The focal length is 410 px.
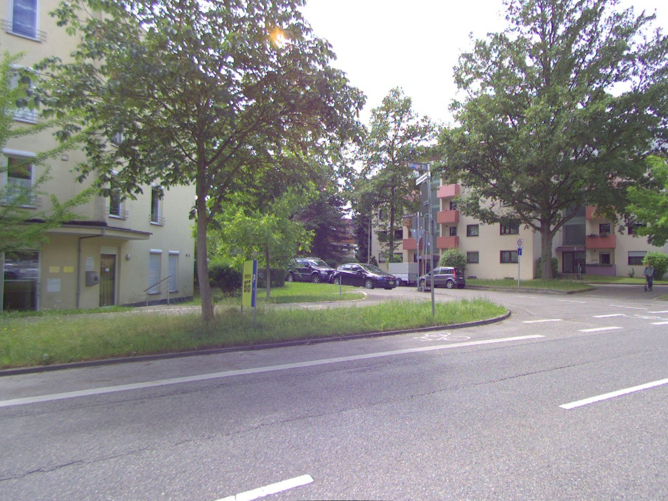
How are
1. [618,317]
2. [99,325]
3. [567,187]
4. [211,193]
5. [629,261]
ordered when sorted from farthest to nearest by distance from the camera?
[629,261]
[567,187]
[618,317]
[211,193]
[99,325]

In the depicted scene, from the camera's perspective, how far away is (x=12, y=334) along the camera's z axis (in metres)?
7.14

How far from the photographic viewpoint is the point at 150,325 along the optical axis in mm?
8327

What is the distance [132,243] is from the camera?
18.8m

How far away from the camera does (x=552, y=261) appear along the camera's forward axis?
1450 inches

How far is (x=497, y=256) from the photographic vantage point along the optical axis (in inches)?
1590

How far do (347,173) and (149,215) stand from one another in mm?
22865

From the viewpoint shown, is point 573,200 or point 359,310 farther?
point 573,200

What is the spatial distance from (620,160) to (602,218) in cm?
1811

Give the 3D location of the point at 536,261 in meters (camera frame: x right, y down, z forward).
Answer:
(18.87, 1.04, 37.71)

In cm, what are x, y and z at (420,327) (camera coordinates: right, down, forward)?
(209, 177, 983)

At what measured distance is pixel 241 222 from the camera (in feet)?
48.0

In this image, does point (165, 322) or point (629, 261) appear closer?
point (165, 322)

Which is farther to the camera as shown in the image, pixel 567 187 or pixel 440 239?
pixel 440 239

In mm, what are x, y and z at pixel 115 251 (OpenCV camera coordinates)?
(-9363, 53, 17940)

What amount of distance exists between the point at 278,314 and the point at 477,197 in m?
36.9

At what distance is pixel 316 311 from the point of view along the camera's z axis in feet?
34.0

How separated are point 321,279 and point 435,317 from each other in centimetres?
1451

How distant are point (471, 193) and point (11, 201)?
38.8 meters

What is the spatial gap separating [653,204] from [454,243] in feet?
74.3

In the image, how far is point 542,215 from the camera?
30.0 m

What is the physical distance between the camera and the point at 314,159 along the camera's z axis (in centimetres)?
1105

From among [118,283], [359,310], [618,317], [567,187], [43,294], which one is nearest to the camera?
[359,310]
